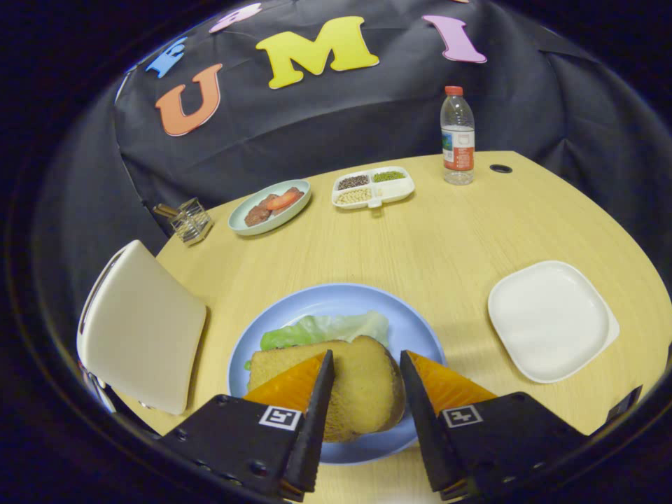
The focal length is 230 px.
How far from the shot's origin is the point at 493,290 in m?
0.18

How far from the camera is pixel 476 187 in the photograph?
1.175 ft

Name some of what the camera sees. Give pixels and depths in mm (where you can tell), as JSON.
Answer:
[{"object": "white toaster", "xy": [143, 330]}, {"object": "water bottle", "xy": [458, 136]}, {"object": "white square tray", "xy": [549, 319], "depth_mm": 131}, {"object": "small glass holder", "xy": [189, 221]}, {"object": "toasted bread slice", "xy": [360, 392], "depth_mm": 108}, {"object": "blue plate", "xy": [339, 292], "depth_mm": 223}]

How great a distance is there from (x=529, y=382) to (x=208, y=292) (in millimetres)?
446

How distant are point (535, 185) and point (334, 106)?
60.6cm

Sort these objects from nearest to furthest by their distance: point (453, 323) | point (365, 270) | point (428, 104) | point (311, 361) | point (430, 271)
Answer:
point (311, 361) < point (453, 323) < point (430, 271) < point (365, 270) < point (428, 104)

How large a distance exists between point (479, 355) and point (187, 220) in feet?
2.02

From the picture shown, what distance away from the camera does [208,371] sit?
210 millimetres

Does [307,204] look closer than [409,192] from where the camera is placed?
No

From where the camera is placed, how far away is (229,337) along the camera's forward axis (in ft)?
0.82

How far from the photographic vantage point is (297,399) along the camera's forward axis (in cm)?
8.1

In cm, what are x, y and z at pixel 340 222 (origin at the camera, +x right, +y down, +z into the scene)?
(0.7, -5.7, 38.2)

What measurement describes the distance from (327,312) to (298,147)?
25.12 inches

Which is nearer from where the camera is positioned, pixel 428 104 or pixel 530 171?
pixel 530 171

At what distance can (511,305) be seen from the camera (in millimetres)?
164

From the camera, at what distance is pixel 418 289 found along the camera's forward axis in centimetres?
23.1

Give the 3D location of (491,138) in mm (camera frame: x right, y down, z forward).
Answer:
(521, -473, 554)

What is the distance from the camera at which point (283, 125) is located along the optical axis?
0.60m
